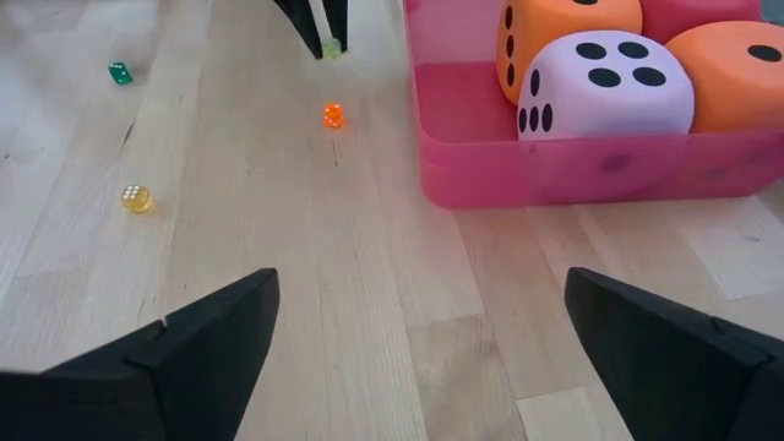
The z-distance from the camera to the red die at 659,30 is 27.1 cm.
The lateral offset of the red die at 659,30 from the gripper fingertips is 17.5 cm right.
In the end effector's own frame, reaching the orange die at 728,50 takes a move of 19.2 cm right, 6.8 cm up and 16.2 cm forward.
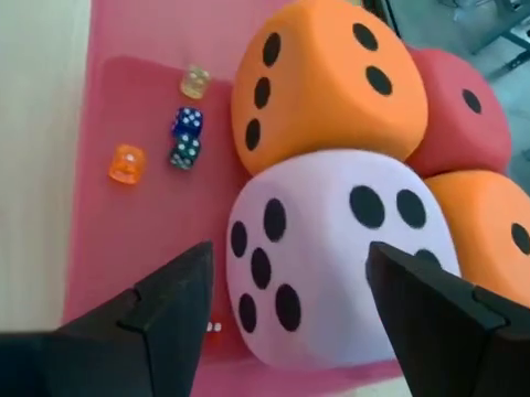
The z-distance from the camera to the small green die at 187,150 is 19.1 cm.
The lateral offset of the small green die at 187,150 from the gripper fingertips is 5.0 cm left.
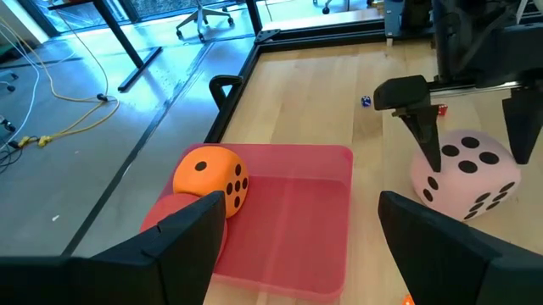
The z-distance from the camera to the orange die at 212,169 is 36.4 cm.
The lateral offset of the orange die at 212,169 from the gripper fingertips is 9.3 cm left.
